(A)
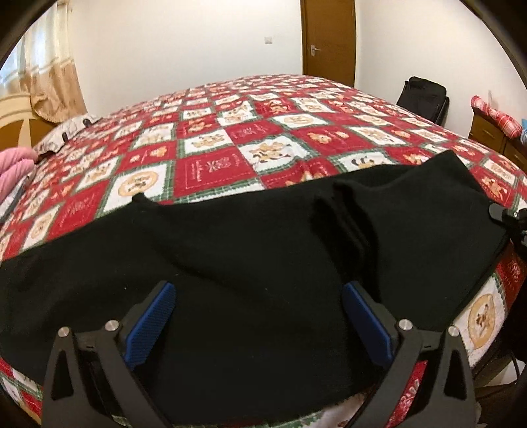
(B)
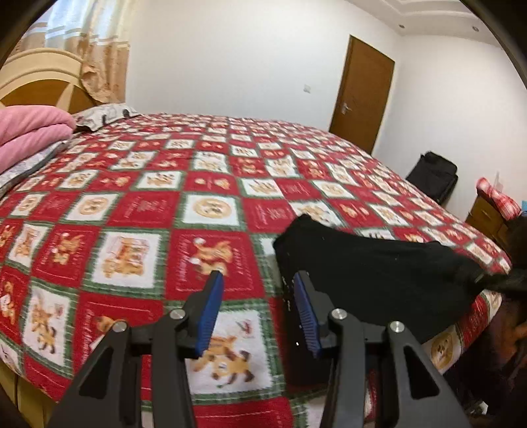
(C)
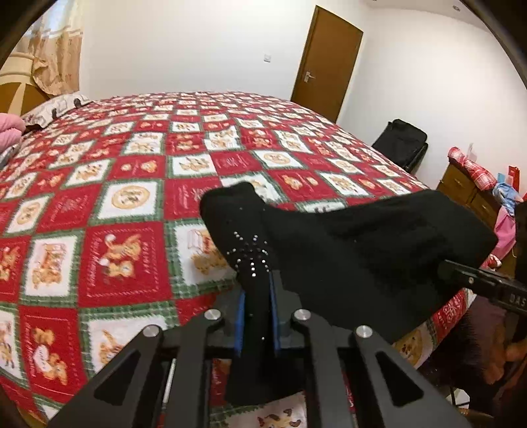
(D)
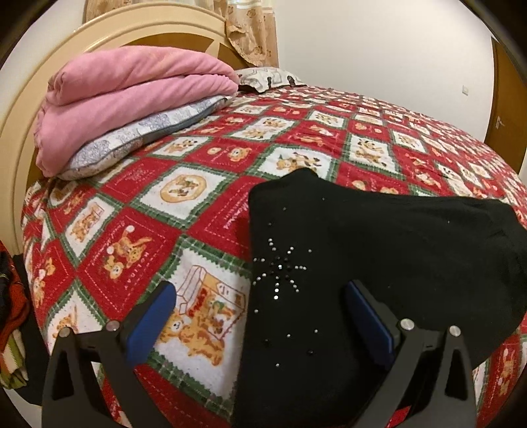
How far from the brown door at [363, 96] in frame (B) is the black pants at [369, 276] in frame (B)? ~2948 mm
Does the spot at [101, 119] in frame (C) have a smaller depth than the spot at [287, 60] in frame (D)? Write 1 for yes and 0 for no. 1
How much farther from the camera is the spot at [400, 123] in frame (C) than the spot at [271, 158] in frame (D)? 1461 mm
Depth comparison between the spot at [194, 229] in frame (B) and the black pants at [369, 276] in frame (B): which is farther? the spot at [194, 229] in frame (B)
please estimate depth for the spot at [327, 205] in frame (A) ~130 mm
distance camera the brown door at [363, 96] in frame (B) ~2074 mm
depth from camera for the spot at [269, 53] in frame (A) ~1693 mm
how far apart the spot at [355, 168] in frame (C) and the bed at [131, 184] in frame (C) ~494 mm
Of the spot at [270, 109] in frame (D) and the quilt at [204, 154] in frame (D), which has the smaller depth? the quilt at [204, 154] in frame (D)
